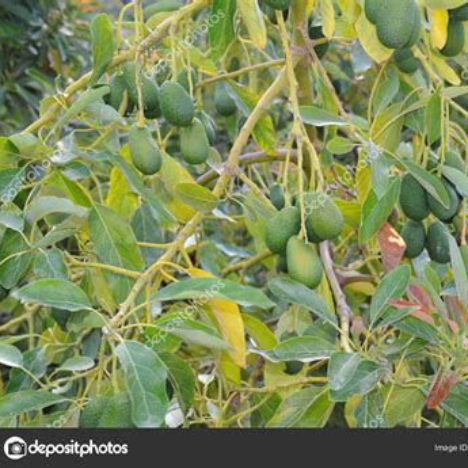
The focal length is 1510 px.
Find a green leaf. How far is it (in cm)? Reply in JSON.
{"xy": [213, 292], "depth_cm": 245.2}
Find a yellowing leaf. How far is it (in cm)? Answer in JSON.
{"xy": [227, 322], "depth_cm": 265.2}
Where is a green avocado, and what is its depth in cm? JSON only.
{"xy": [144, 151], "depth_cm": 264.3}
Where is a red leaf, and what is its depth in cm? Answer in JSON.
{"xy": [391, 247], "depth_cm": 281.4}
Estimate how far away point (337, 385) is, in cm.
240.9
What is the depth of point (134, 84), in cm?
275.0
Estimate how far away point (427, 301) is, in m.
2.668
